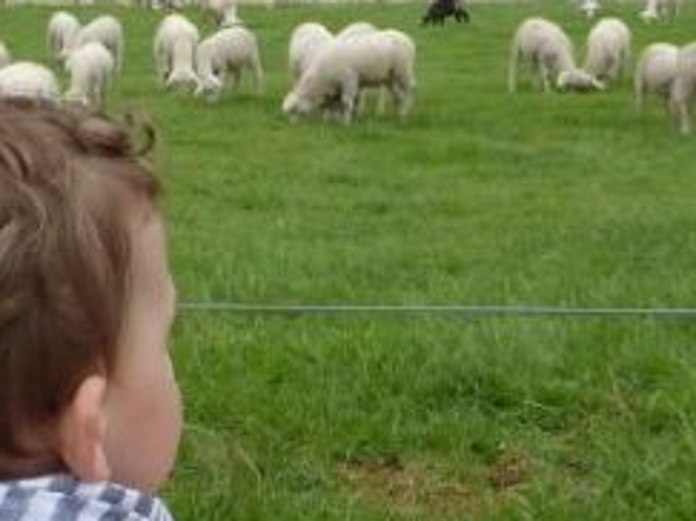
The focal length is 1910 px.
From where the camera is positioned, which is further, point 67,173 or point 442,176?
point 442,176

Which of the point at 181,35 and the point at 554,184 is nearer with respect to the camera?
the point at 554,184

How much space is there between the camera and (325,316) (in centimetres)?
639

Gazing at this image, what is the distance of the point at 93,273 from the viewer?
5.15 feet

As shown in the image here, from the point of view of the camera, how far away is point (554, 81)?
62.2 ft

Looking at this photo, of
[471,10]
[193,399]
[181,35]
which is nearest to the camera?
[193,399]

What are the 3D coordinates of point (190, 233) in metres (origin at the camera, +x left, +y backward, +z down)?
(0.79, -9.48, -0.14)

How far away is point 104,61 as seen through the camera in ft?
58.9

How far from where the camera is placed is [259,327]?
6147 mm

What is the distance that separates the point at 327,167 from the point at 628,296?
18.5 feet

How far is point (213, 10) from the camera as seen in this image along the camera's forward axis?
2679 cm

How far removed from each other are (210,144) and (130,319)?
1296 cm

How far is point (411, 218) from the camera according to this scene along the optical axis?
10.3 meters

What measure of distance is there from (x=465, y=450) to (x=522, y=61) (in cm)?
1528

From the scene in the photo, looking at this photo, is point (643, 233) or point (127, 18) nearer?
point (643, 233)

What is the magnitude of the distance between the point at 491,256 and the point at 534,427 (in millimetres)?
3578

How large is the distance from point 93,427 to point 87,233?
0.17 m

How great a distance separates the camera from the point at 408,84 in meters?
16.6

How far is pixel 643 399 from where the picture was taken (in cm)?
529

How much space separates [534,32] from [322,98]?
3267mm

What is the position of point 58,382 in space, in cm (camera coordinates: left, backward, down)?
(24, -157, 10)

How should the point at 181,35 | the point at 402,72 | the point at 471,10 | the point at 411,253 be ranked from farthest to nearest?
1. the point at 471,10
2. the point at 181,35
3. the point at 402,72
4. the point at 411,253

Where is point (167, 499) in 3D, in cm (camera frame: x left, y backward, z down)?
(41, -430, 54)
